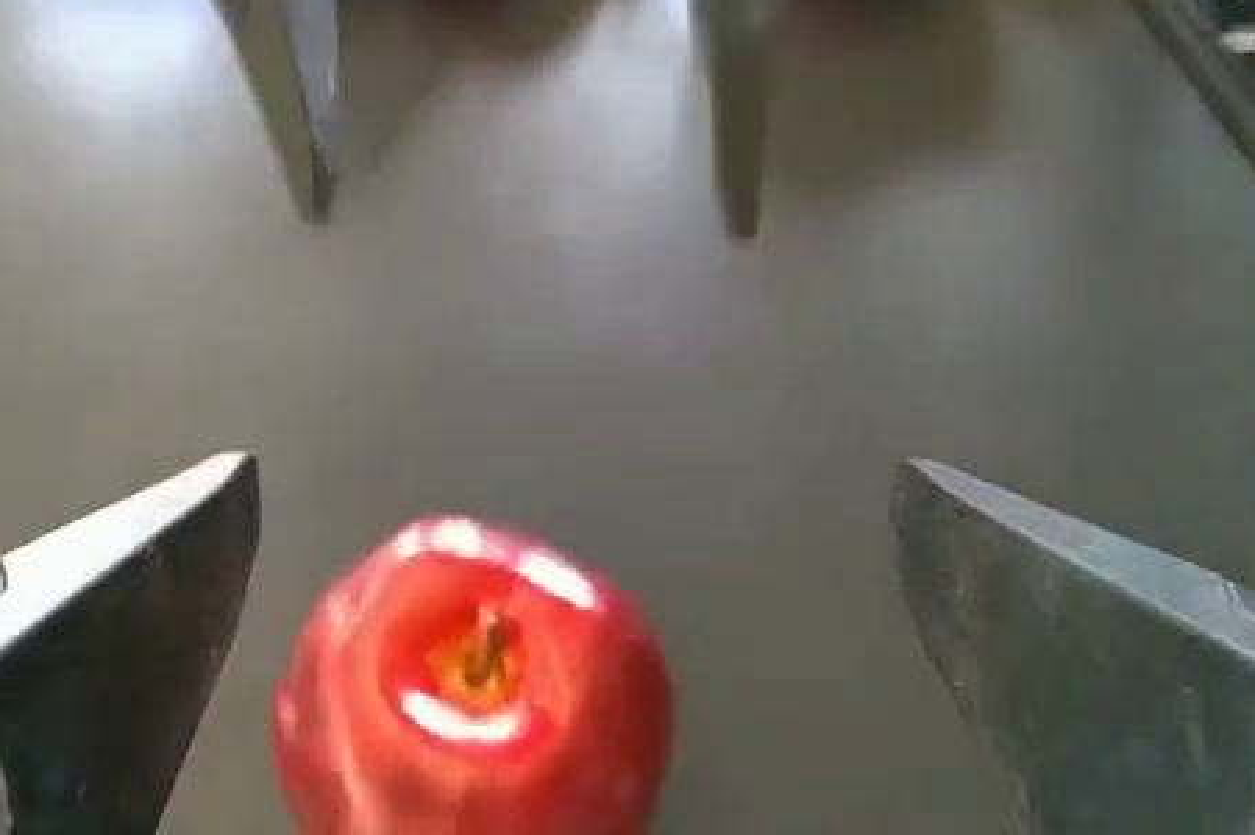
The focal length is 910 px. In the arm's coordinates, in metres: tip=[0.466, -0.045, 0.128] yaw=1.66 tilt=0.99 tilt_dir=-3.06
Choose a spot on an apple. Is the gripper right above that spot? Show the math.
Apple: at (474, 672)
Spot straight below the gripper: (557, 641)
Gap right in the image ~ -0.013 m
Gap up in the image ~ -0.005 m
Image right, in the arm's axes = (cos(yaw), sin(yaw)) = (cos(1.66), sin(1.66)) = (-0.089, 0.996)
Image up, in the arm's axes = (-sin(yaw), cos(yaw)) = (-0.996, -0.089)
Move = gap right * image right + gap up * image up = -0.013 * (-0.089, 0.996) + (-0.005) * (-0.996, -0.089) = (0.006, -0.013) m
Goal = tip + move = (0.466, -0.045) + (0.006, -0.013) = (0.472, -0.058) m
Length of the move = sqrt(0.006**2 + (-0.013)**2) = 0.014 m
Lined up (within 0.02 m)? 0.014 < 0.02, so yes
